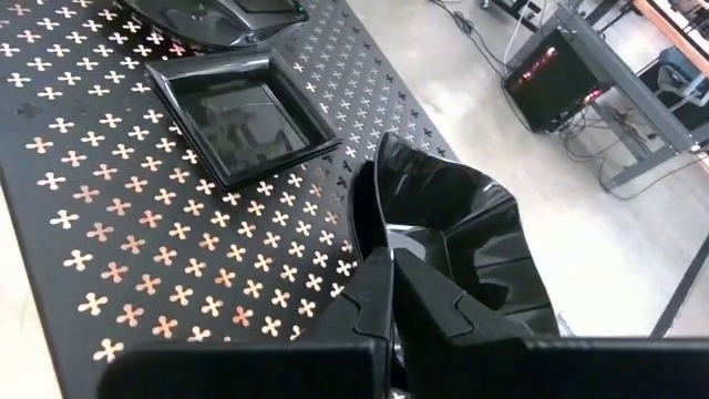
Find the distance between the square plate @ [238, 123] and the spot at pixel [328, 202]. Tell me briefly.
Straight line: 0.06m.
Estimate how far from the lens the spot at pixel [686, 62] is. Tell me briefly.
Around 2.73m.
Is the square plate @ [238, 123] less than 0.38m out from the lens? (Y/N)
Y
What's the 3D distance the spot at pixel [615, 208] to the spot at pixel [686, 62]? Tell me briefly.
Roughly 1.46m in a straight line.
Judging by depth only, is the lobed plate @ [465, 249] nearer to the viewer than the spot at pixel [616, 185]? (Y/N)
Y
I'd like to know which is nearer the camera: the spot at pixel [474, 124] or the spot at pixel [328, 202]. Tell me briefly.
That's the spot at pixel [328, 202].
